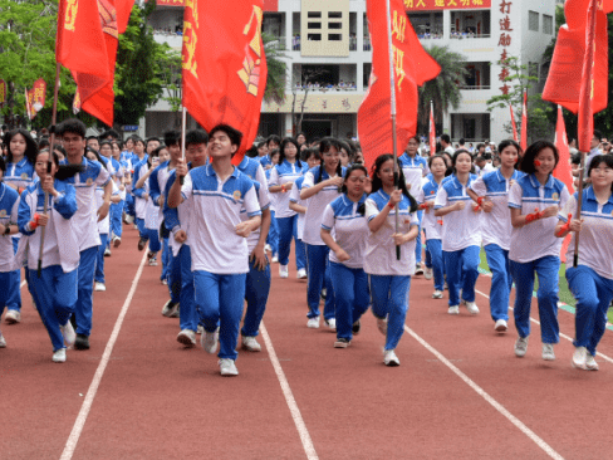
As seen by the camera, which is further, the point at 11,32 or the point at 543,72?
the point at 543,72

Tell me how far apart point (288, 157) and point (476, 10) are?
48.7m

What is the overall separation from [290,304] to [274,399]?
5.52 meters

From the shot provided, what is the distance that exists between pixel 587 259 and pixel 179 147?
10.9 ft

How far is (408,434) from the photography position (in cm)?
730

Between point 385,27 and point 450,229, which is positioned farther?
point 450,229

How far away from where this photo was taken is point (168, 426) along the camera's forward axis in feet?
23.9

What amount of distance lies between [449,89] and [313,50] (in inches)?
283

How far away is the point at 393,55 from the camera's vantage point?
34.0 ft

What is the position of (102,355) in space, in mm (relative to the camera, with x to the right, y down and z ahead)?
(-1678, 1029, 9880)

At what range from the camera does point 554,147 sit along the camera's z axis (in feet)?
32.0

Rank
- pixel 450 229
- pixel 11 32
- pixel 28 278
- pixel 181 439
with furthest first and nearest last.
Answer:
1. pixel 11 32
2. pixel 450 229
3. pixel 28 278
4. pixel 181 439

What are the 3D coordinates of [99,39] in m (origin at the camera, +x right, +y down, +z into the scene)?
(-1.69, -1.56, 9.78)

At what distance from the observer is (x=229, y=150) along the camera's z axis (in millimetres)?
8972

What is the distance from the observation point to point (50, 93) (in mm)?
29469

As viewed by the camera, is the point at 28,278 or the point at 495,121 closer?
the point at 28,278

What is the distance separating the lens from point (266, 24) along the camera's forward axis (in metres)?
62.7

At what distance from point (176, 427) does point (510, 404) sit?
93.5 inches

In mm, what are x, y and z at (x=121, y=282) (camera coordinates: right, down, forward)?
(-2392, 675, 15519)

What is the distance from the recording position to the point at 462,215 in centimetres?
1263

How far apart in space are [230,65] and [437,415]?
10.7 ft

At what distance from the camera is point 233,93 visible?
935 centimetres

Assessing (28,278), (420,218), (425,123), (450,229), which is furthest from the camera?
(425,123)
